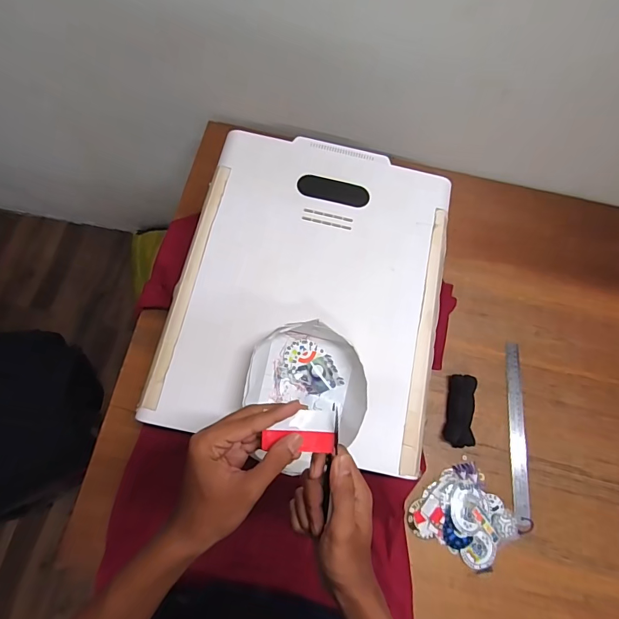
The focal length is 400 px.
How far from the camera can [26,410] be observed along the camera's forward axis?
3.372 ft

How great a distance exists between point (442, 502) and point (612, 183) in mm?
794

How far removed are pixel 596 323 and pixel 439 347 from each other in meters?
0.34

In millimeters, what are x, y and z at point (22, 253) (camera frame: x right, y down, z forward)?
(-1190, -234, 1657)

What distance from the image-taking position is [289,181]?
2.226ft

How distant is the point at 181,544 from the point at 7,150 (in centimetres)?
189.0

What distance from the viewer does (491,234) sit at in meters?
0.89

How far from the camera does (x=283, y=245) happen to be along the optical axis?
640mm

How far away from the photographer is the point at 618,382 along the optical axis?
2.593 feet

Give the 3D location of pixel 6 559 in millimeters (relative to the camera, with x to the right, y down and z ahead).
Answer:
(-966, 795, 1272)

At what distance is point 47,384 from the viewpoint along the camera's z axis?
3.423 feet

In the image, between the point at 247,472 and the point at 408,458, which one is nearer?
the point at 247,472

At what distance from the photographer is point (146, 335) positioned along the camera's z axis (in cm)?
75.5

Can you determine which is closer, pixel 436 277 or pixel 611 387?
pixel 436 277

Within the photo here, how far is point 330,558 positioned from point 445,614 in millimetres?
461

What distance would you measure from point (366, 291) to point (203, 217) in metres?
0.29

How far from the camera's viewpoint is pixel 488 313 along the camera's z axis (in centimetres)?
82.0

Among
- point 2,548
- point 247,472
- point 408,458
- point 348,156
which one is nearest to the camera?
point 247,472

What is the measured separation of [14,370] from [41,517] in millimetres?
629

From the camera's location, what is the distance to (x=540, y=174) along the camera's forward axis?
978 millimetres

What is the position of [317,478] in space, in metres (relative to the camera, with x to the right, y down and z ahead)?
(0.008, 0.164, 0.387)

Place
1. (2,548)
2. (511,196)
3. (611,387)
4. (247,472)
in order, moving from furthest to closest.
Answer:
(2,548) → (511,196) → (611,387) → (247,472)

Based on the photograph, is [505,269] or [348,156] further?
[505,269]
